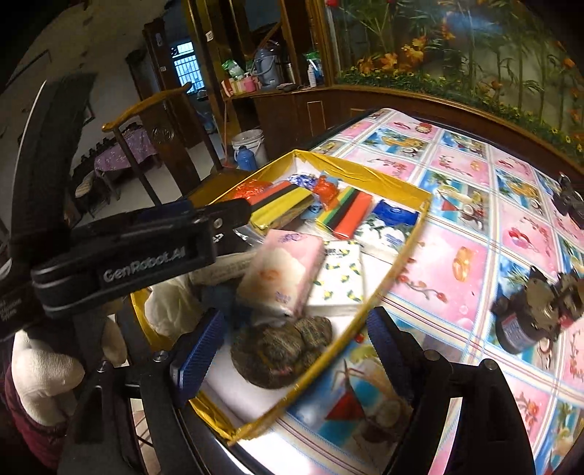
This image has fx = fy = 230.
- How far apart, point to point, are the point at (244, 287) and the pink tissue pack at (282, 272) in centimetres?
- 3.3 centimetres.
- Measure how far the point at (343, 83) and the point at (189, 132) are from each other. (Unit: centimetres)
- 270.2 centimetres.
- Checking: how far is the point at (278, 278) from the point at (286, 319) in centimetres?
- 3.2 centimetres.
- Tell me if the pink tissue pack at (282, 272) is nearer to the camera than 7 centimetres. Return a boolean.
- False
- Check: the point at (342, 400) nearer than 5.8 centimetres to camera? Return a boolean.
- False
